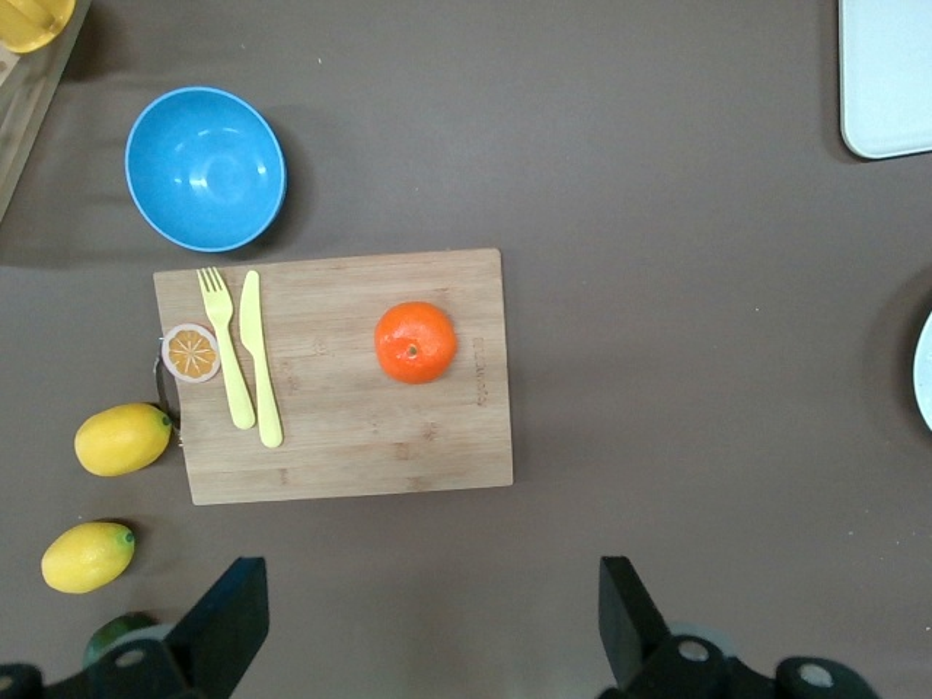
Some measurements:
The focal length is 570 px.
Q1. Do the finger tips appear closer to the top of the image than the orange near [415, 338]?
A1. No

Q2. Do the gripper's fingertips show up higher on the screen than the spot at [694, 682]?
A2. Yes

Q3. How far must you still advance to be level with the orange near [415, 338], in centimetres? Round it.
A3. 33 centimetres

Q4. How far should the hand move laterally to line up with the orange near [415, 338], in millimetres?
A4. Left by 38 millimetres

